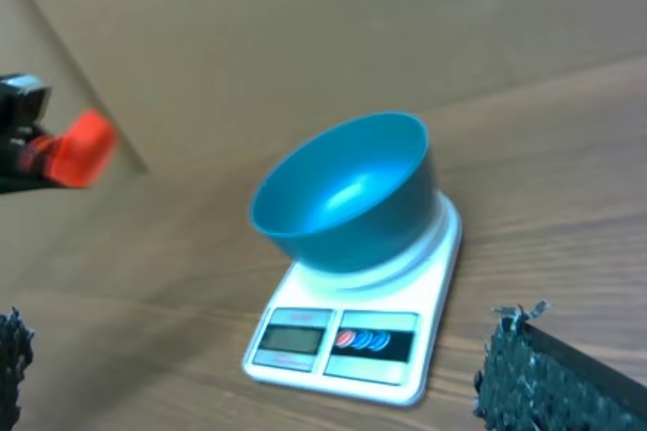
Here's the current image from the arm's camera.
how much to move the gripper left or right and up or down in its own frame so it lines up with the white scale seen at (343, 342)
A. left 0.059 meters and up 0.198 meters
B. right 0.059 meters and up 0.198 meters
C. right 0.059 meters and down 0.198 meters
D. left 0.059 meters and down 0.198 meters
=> C.
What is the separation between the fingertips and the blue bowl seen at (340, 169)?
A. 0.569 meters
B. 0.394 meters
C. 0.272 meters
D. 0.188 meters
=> B.
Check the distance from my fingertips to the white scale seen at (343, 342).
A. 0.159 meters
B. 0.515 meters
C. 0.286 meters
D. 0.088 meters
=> C.
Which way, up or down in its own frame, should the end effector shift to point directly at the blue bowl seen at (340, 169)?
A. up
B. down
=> B.
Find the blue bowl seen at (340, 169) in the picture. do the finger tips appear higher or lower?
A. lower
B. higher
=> A.
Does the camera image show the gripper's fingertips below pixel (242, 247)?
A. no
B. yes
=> B.
